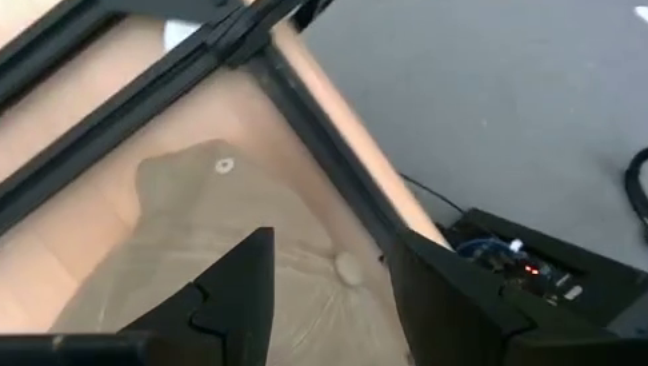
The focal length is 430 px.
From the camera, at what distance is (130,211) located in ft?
0.822

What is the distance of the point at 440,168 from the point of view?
113.6 centimetres

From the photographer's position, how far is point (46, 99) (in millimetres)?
231

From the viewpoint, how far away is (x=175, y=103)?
0.247 m

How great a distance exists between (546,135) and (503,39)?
27.9cm

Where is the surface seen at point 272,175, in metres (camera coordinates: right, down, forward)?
(-0.030, -0.004, 0.251)

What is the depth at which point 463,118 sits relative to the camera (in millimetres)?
1146

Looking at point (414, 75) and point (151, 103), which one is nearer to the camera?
point (151, 103)

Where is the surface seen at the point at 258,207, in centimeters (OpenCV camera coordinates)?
(-3.9, 1.4, 24.8)

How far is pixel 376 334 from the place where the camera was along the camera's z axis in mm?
267

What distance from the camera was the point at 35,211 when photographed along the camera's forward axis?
0.798ft

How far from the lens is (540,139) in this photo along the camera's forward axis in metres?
1.187

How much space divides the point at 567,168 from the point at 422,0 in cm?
59.3

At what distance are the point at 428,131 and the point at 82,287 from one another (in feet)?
3.246

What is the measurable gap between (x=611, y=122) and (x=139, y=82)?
4.340ft

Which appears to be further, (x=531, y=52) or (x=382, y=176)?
(x=531, y=52)

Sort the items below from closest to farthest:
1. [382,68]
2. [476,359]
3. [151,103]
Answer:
[476,359], [151,103], [382,68]

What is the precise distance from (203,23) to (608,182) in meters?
1.303

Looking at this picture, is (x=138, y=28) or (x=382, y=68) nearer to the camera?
(x=138, y=28)

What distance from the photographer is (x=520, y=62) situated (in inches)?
45.70

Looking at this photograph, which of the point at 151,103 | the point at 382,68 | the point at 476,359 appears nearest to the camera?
the point at 476,359

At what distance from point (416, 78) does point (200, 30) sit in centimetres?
96.5

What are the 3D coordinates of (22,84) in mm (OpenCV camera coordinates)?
(-166, -54, 221)
